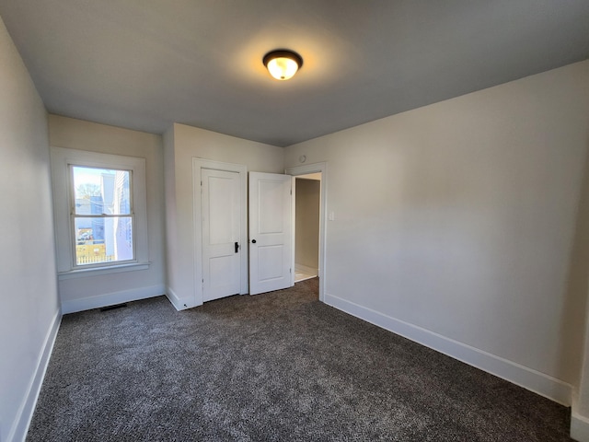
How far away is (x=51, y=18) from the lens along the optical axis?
1.44 m

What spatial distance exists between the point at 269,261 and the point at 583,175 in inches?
145

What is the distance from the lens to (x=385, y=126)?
9.53 feet

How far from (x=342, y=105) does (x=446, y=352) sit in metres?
2.78

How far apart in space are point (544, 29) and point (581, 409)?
2.44 meters

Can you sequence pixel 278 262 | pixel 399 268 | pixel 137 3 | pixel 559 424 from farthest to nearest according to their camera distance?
1. pixel 278 262
2. pixel 399 268
3. pixel 559 424
4. pixel 137 3

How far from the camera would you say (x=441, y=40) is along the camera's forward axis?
5.21 feet

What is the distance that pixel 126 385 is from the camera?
6.42 ft

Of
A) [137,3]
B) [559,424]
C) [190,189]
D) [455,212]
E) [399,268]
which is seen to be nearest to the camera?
[137,3]

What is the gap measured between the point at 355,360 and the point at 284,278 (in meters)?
2.21

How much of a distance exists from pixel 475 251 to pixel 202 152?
3.51 metres

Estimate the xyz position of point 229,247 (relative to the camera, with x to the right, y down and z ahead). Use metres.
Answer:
(-1.04, 0.42, 3.85)

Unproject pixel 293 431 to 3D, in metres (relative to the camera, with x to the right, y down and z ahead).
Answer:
(-0.01, 1.38, 1.57)

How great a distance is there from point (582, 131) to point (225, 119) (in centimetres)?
331

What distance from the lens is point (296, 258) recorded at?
19.2ft

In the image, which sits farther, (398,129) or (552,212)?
(398,129)

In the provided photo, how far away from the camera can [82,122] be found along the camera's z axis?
10.4ft

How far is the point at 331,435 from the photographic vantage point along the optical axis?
5.07 ft

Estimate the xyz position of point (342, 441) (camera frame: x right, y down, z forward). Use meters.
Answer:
(0.30, 1.38, 1.50)

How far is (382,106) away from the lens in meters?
2.60

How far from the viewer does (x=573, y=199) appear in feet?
5.88

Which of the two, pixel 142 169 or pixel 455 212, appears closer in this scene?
pixel 455 212

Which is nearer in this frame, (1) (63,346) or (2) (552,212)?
(2) (552,212)
